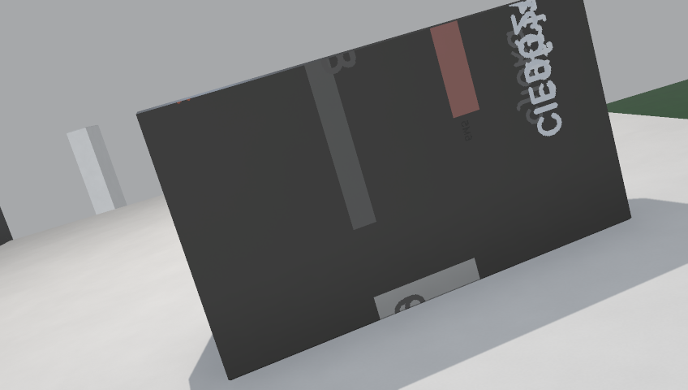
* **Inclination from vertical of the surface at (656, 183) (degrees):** 90°
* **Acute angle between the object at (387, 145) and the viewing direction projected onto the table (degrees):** 76°
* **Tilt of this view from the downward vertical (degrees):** 80°
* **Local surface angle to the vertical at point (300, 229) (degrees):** 0°
